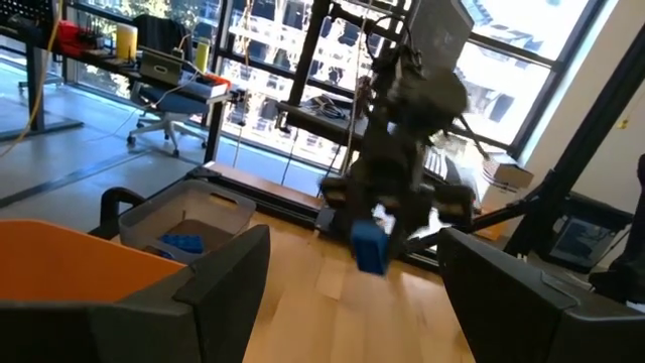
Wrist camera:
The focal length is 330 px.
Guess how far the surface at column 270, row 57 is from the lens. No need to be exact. Roughly 333 cm.
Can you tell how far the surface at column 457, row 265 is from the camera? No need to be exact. 9 cm from the camera.
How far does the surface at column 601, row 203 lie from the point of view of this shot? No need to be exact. 305 cm.
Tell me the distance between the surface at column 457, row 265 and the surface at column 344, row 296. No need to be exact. I'd say 51 cm.
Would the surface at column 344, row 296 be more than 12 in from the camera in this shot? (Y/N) Y
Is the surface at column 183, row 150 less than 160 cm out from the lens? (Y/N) N
